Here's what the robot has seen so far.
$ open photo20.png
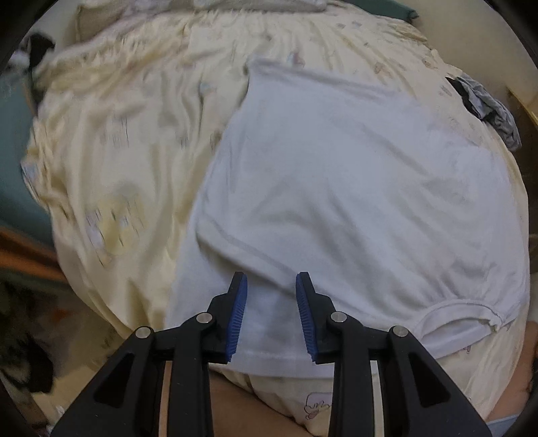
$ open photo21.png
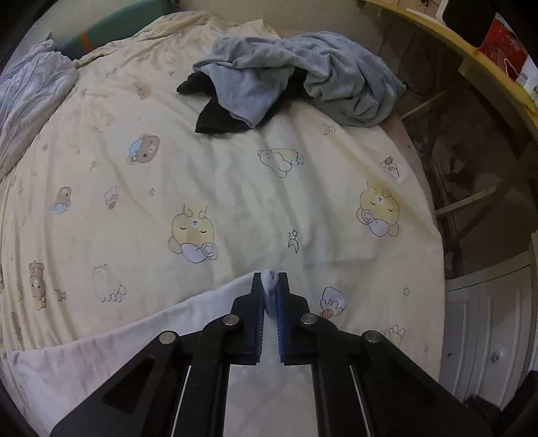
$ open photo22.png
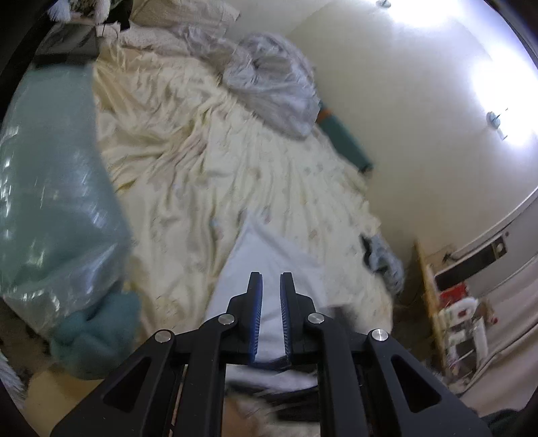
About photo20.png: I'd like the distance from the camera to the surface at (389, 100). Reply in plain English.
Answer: Around 24.4 centimeters.
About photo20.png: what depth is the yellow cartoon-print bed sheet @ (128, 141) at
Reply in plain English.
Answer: Close to 17.7 centimeters.
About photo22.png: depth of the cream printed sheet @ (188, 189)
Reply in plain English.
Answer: About 39.9 centimeters.
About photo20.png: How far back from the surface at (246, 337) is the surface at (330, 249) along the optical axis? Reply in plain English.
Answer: Estimated 2.9 centimeters.
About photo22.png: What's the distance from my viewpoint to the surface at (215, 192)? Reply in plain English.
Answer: The depth is 45.3 centimeters.
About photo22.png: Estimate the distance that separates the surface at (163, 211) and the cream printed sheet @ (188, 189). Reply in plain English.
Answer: The distance is about 9.2 centimeters.
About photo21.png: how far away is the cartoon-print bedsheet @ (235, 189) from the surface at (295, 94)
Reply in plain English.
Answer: 16.8 centimeters or so.
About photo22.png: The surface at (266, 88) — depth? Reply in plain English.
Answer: Its depth is about 83.3 centimeters.
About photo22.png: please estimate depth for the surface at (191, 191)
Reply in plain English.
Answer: About 40.2 centimeters.
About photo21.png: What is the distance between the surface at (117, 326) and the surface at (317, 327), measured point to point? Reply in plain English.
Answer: ~20.5 centimeters
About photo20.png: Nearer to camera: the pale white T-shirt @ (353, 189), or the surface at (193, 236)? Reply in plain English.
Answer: The surface at (193, 236) is in front.
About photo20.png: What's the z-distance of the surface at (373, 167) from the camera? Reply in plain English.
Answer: Around 18.6 centimeters.
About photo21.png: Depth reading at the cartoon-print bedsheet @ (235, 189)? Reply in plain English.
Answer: Roughly 20.7 centimeters.
